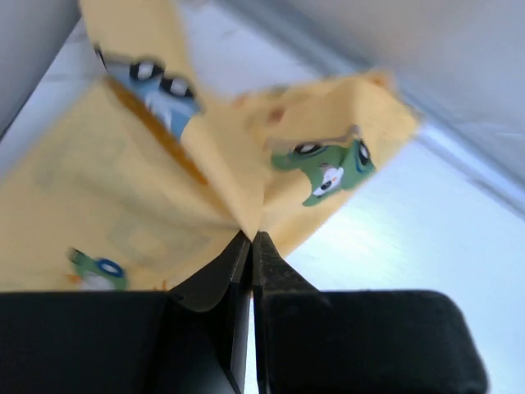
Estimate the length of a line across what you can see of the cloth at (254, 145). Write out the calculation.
Real span: about 27.9 cm
Endpoints: (36, 145), (403, 145)
Span in the image = 403 - 36 = 367 px
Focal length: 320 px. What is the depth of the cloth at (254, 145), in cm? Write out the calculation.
Depth = focal length * real span / span in the image = 320 * 27.9 / 367 = 24.3 cm
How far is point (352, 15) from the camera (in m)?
0.254
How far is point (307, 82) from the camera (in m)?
0.291
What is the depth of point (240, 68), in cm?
27.8
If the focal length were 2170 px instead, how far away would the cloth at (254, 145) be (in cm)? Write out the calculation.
Depth = focal length * real span / span in the image = 2170 * 27.9 / 367 = 165.0 cm
